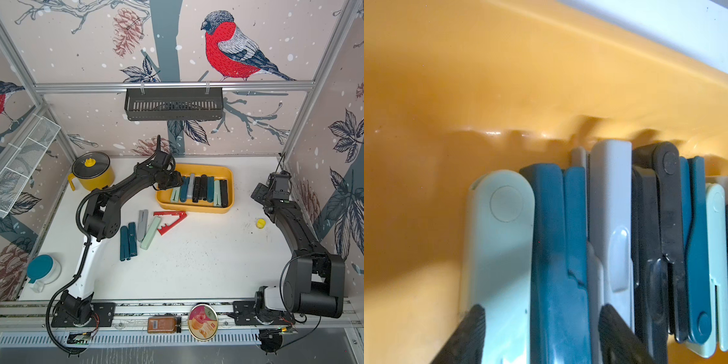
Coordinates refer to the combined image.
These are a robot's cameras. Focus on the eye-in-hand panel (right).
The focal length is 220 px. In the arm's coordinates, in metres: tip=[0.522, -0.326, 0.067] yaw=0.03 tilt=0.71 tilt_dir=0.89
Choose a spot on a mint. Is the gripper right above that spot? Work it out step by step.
Mint: pixel (501, 236)
Where the gripper would land: (525, 299)
Gap right in the image: about -0.013 m
Gap up in the image: about 0.031 m
Image right, in the arm's axes = (cos(yaw), sin(yaw)) = (cos(0.03), sin(0.03)) = (1.000, 0.030)
Image up, in the arm's axes = (-sin(yaw), cos(yaw)) = (-0.030, 1.000)
Move = gap right * image right + gap up * image up = -0.013 * (1.000, 0.030) + 0.031 * (-0.030, 1.000) = (-0.014, 0.031) m
Goal = tip + move = (0.522, -0.326) + (-0.014, 0.031) = (0.508, -0.295) m
Distance to move = sqrt((-0.014)^2 + 0.031^2) = 0.034 m
Lined up (within 0.02 m)? 0.034 >= 0.02, so no
